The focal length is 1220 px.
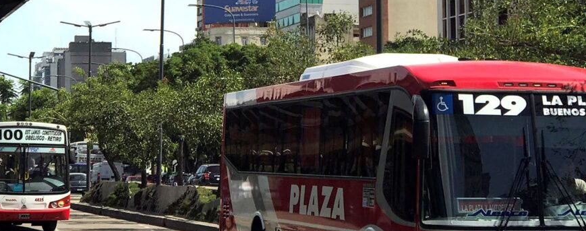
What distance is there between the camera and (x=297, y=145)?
1459 centimetres

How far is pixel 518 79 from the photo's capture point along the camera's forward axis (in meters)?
11.4

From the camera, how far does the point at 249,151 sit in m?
16.7

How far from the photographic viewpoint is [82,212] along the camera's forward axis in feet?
140

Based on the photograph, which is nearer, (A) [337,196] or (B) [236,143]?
(A) [337,196]

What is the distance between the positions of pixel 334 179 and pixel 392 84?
5.97 feet

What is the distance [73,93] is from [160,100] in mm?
12807

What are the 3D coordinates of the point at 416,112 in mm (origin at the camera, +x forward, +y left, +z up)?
(10773, -1085, 24)

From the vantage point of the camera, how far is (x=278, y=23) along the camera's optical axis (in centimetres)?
3365

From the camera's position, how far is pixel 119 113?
139ft

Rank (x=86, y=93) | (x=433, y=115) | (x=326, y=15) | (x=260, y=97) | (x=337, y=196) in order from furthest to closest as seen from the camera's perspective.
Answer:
(x=86, y=93) → (x=326, y=15) → (x=260, y=97) → (x=337, y=196) → (x=433, y=115)

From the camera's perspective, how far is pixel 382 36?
75.1ft

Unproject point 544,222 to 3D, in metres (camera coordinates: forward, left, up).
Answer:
(10.85, -2.22, -0.95)

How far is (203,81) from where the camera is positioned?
4060 cm

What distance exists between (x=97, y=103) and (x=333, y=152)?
30132 mm

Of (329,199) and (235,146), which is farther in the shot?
(235,146)

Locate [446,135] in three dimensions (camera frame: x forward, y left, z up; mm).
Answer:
(11003, -1373, -181)

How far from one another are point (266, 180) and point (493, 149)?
206 inches

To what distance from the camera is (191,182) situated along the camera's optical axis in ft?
219

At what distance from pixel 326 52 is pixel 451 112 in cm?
2322

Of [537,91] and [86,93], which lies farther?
[86,93]

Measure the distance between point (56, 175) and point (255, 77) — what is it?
8706 mm

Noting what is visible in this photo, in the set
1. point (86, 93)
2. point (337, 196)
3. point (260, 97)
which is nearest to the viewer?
point (337, 196)
